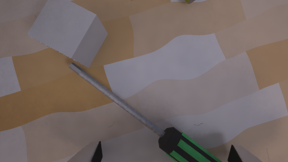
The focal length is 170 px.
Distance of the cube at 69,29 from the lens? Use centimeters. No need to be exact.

It's about 11 centimeters away.

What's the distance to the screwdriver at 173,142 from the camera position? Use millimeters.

About 114 millimeters from the camera.

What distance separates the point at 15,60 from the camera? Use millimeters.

Roughly 141 millimeters from the viewpoint.

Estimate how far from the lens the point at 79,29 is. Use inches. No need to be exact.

4 inches or so.

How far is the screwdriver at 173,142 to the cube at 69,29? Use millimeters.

I'd say 99 millimeters.

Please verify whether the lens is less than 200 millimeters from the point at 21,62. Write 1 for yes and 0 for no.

1

